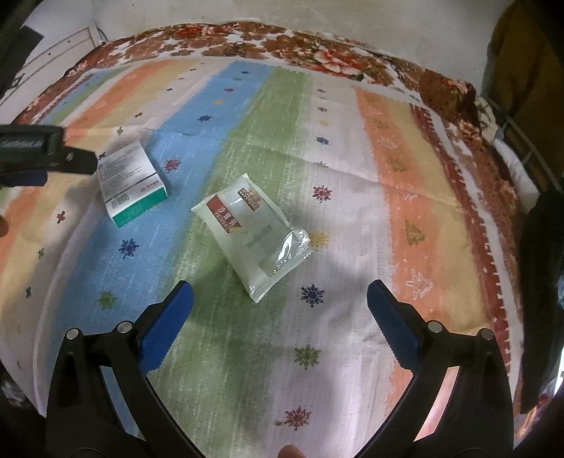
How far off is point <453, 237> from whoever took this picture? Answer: 25.4 centimeters
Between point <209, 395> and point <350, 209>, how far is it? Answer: 24.2 centimeters
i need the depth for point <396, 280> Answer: 20.8 centimeters
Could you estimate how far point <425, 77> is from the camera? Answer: 58.0 centimeters
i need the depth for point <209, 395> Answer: 12.6 centimeters
